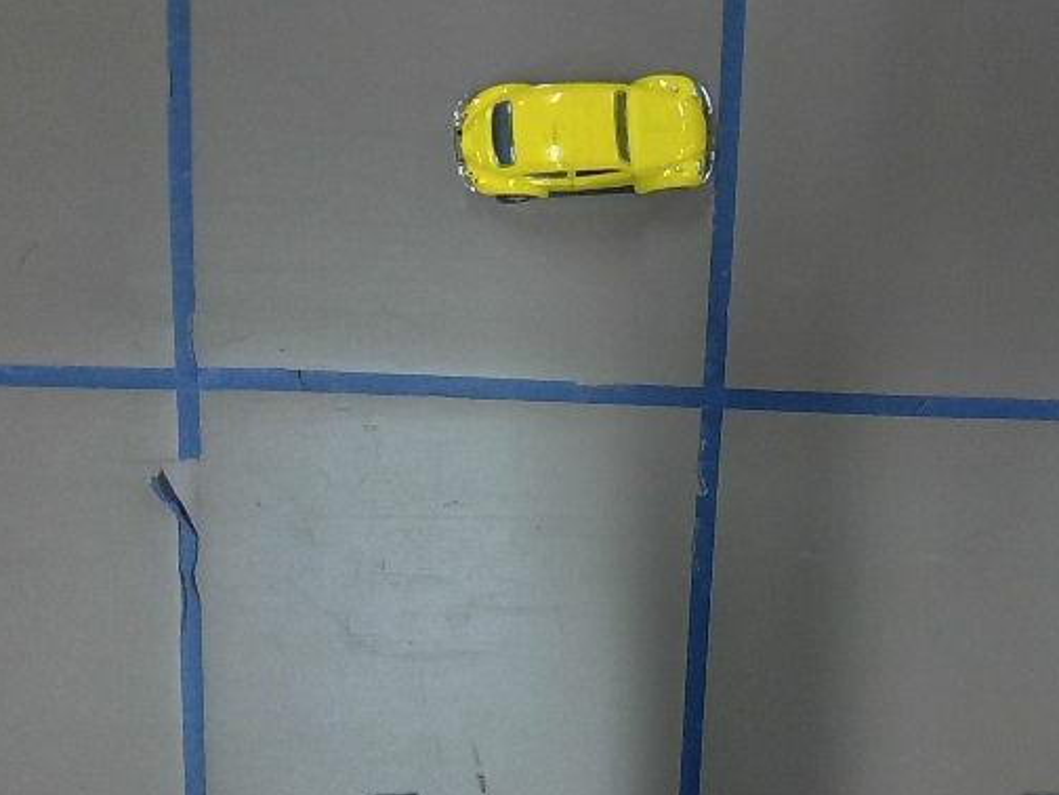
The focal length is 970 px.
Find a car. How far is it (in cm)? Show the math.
Position in the image: (568, 139)
Edges: (454, 146), (710, 131)
Span in pixels = sqrt((710 - 454)^2 + (146 - 131)^2) = 256 px
Actual span ≈ 11.0 cm
Depth = focal length * actual span / span in pixels = 970 * 11.0 / 256 = 41.7 cm
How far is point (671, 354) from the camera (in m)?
0.453
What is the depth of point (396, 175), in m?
0.435
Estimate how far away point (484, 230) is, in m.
0.441
